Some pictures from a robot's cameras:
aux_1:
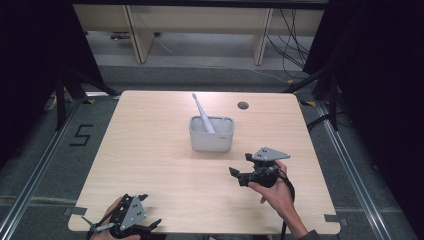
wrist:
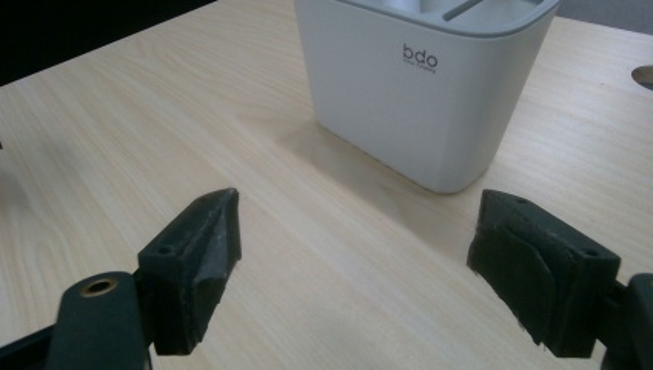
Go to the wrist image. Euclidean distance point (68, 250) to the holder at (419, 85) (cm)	25
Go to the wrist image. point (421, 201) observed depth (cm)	23
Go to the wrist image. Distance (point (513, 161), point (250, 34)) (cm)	34
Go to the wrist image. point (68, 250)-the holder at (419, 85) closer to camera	holder at (419, 85)
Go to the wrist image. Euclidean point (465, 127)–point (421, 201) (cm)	6
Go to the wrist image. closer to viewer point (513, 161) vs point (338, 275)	point (338, 275)
